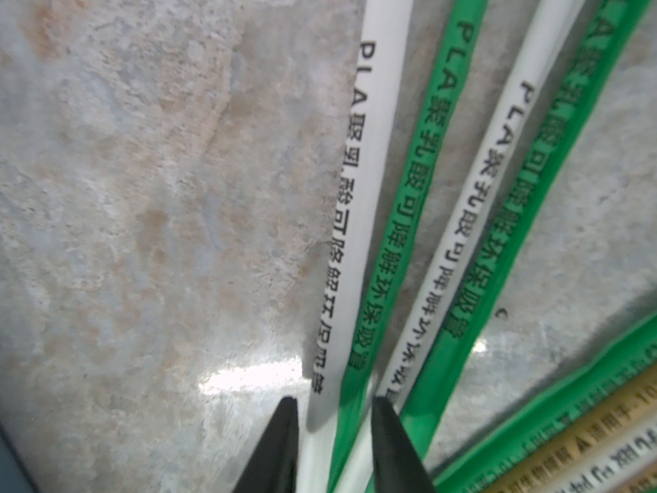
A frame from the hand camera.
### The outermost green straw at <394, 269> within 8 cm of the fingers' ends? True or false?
true

